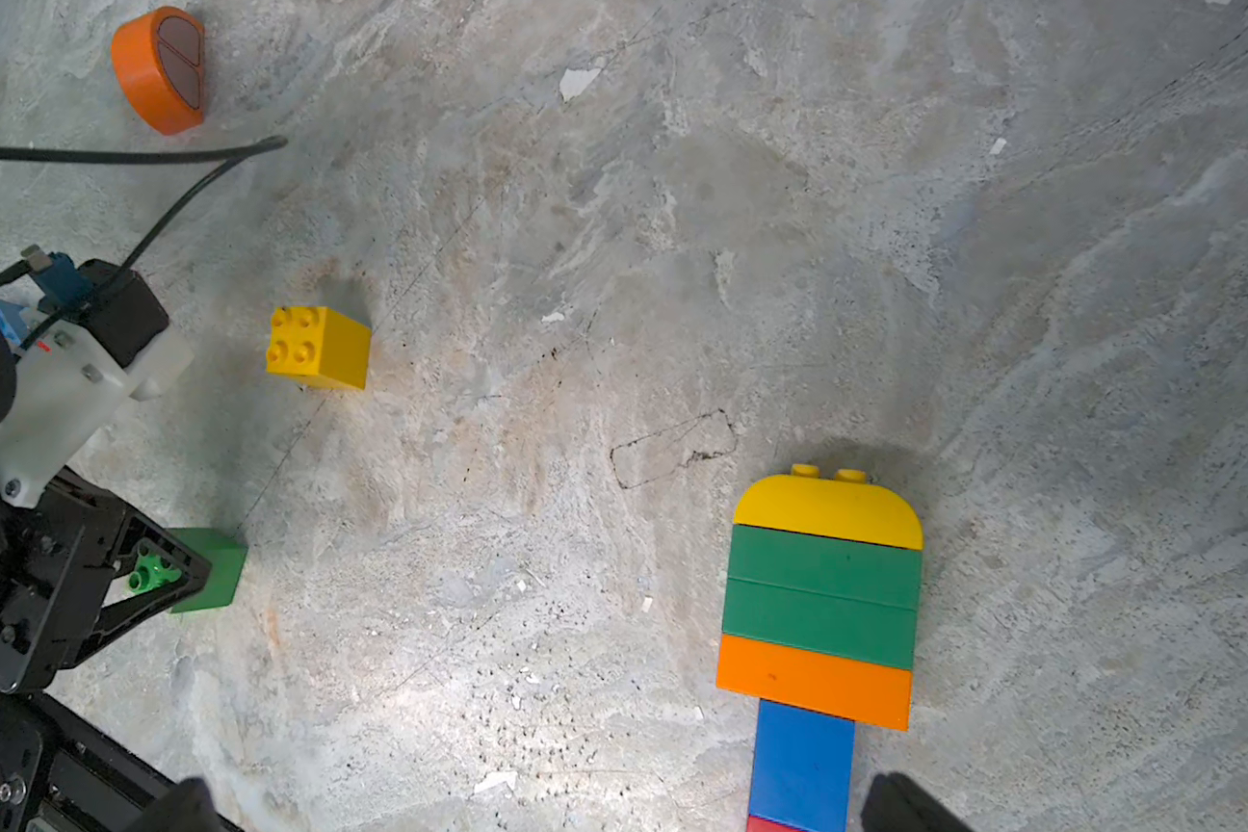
Measure the width of the loose yellow square brick at x=318, y=347 from the image. (in cm) Digits only. -> 4.9
What's the straight distance from the loose yellow square brick at x=318, y=347 over to the orange round-topped brick at x=158, y=70, in cm? Digits only. -> 21.0
From this vantage point, how far off is the loose yellow square brick at x=318, y=347, in cm? Digits only. -> 31.9
